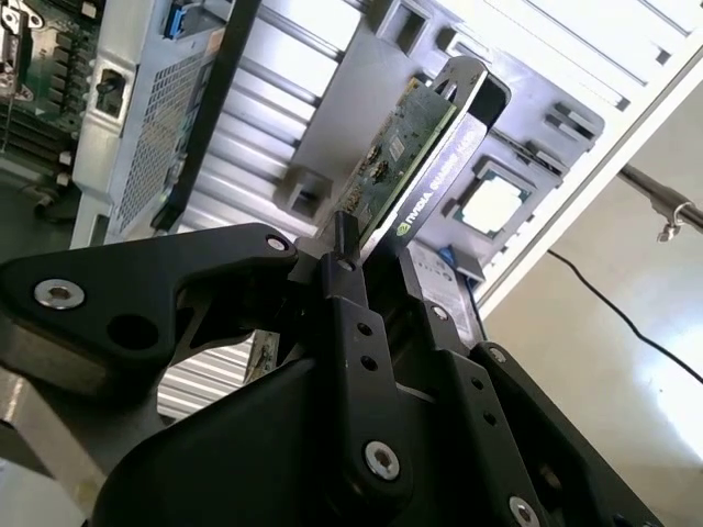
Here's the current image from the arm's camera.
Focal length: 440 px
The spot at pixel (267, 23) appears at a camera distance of 322mm.
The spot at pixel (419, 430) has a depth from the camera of 80mm.
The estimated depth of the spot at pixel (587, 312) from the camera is 1591mm.
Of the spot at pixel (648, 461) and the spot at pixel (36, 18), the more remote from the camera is the spot at pixel (648, 461).
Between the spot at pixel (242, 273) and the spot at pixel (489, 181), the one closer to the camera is the spot at pixel (242, 273).
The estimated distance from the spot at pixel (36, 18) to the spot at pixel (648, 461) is 2754mm.
